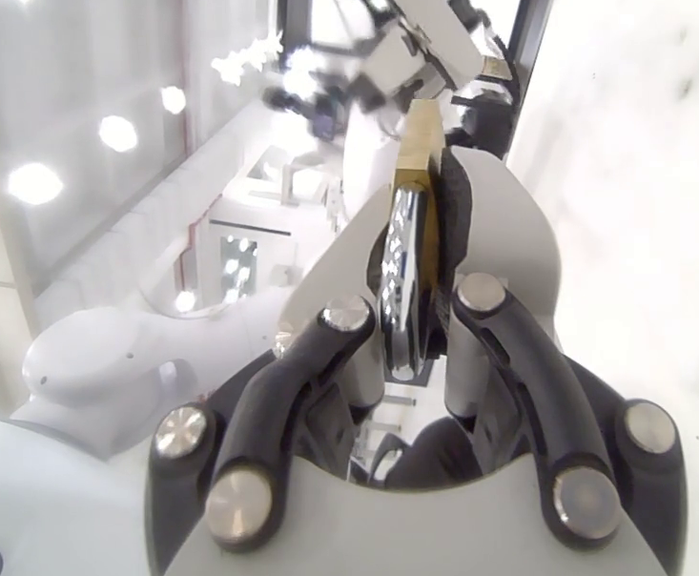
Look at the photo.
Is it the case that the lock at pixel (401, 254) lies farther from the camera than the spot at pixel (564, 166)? no
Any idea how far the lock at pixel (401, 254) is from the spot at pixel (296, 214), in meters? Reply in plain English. It comes to 5.353 m.
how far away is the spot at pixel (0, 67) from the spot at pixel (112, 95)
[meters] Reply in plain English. I get 1.042 m.
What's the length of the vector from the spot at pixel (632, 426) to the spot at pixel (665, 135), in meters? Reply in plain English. Straight line: 0.228 m.
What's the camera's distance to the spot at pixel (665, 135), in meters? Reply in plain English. Around 0.223 m.
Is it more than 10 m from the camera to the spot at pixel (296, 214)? no
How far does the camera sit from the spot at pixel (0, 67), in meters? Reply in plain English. 3.278 m from the camera.
